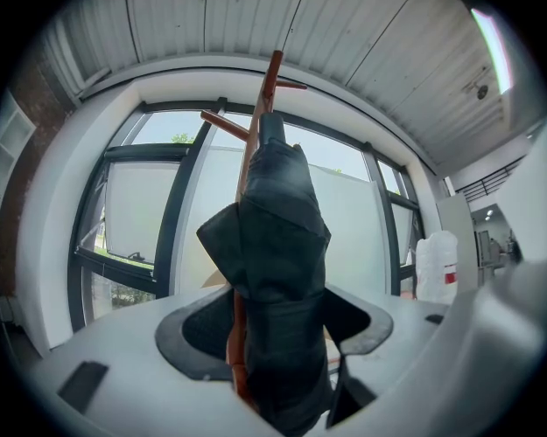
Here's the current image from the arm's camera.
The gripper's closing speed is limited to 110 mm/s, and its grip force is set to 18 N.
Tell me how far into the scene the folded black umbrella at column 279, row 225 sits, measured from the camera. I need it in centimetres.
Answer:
8.2 cm
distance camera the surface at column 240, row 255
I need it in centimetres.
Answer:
8.6 cm
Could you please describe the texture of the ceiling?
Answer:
Ridged, with long parallel lines
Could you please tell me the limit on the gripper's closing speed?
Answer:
The gripper's closing speed is limited to 110 mm/s.
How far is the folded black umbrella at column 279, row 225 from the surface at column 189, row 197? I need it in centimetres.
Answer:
82.1 cm
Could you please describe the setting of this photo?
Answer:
It is an indoor room with a white surface in front of large dark-framed windows.
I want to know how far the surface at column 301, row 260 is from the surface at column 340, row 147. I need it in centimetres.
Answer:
161.9 cm
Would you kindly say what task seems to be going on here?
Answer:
The gripper seems to be handling a folded umbrella next to a wooden stand.
